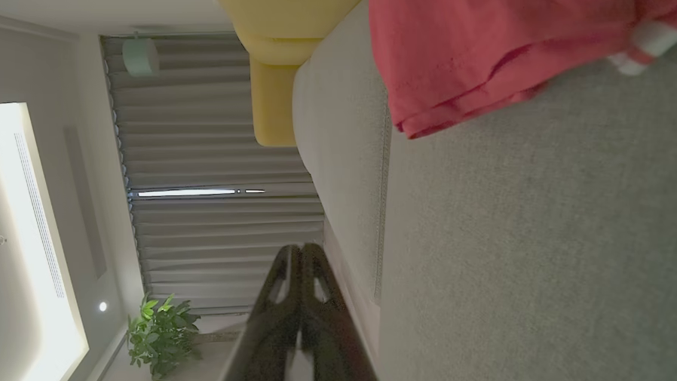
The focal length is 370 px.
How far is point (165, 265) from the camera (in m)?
4.060
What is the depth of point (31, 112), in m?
2.748
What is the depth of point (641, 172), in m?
0.116
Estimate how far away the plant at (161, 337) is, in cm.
337.3
